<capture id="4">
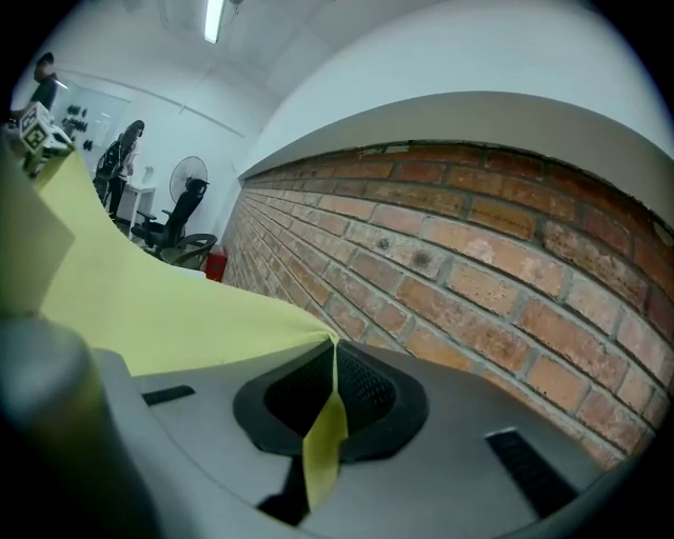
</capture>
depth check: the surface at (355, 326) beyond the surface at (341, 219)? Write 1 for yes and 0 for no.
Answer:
0
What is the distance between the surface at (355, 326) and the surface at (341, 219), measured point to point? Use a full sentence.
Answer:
The actual distance between the surface at (355, 326) and the surface at (341, 219) is close to 10.8 inches.
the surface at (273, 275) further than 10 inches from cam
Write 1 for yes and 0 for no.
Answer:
1
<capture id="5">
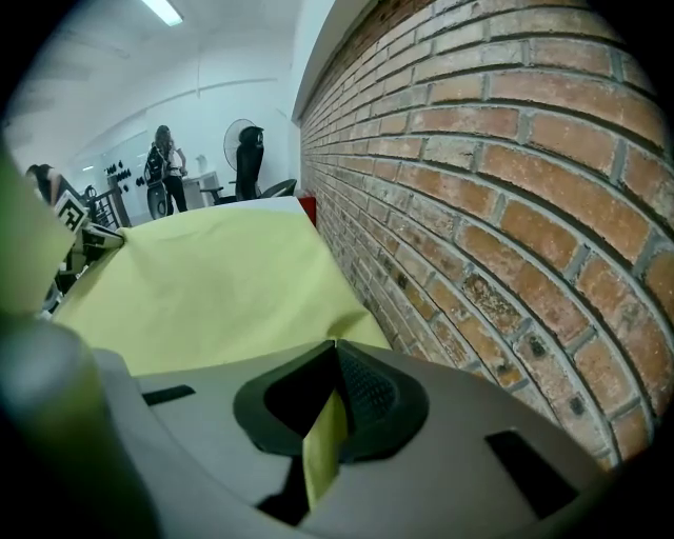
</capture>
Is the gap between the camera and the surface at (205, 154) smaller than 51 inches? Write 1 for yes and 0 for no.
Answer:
0
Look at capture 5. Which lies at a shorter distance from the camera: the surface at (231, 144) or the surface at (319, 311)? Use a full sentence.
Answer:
Of the surface at (231, 144) and the surface at (319, 311), nearest the camera position is the surface at (319, 311).
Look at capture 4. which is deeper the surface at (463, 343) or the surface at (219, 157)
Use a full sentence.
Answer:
Depth comparison of the surface at (463, 343) and the surface at (219, 157): the farther is the surface at (219, 157).
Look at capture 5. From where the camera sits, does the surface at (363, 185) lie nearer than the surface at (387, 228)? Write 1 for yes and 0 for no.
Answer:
0
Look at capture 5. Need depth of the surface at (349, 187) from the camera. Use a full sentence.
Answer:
The surface at (349, 187) lies at roughly 25.1 inches from the camera.
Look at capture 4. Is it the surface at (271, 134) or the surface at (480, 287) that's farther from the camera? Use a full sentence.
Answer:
Given the surface at (271, 134) and the surface at (480, 287), the farther one from the lens is the surface at (271, 134).
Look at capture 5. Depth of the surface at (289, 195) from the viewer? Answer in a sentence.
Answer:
The distance from the camera to the surface at (289, 195) comes out to 47.0 inches.
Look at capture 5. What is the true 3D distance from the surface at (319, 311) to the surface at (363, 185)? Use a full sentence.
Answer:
Taking depth into account, the surface at (319, 311) and the surface at (363, 185) are 19.7 inches apart.
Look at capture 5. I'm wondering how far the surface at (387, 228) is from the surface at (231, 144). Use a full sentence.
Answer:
The surface at (231, 144) and the surface at (387, 228) sit about 109.1 inches from each other.
